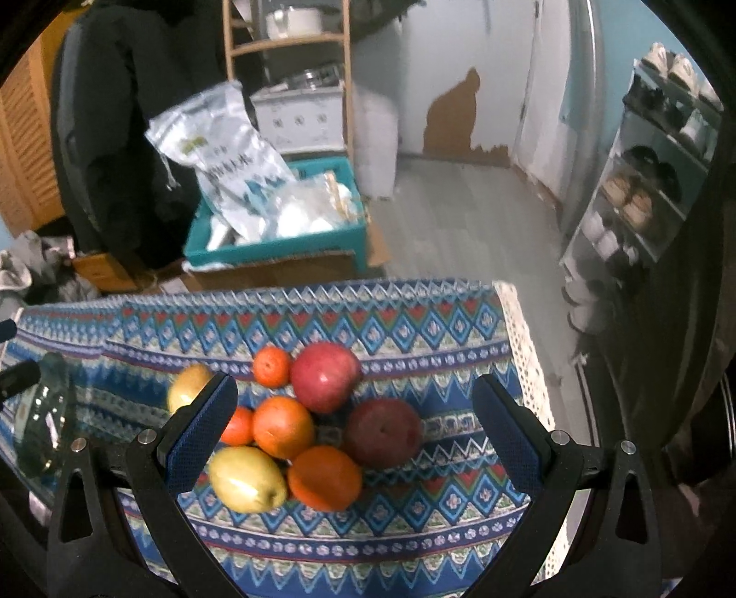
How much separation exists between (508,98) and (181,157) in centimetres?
158.2

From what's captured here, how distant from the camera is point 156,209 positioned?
0.57 metres

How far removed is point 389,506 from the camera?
0.733ft

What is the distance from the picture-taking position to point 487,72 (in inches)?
39.47

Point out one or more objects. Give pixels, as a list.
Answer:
- clear glass bowl (44, 414)

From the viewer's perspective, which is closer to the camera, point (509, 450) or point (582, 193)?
point (509, 450)

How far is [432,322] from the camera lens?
0.34 m

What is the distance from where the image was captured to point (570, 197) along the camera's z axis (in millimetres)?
943

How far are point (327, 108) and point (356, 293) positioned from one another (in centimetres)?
48.2

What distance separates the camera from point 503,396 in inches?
3.40

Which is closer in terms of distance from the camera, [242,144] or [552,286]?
[242,144]

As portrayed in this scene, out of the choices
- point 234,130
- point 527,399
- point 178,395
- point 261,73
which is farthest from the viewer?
point 261,73

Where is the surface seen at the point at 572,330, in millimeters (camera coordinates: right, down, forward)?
(728, 109, 748)

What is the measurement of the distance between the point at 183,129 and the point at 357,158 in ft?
2.38

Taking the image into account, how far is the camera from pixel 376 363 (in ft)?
1.06

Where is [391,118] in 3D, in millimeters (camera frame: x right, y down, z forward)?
(127, -646, 873)

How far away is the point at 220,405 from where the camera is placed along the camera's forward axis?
9.1 cm

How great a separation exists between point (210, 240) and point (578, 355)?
3.484 feet
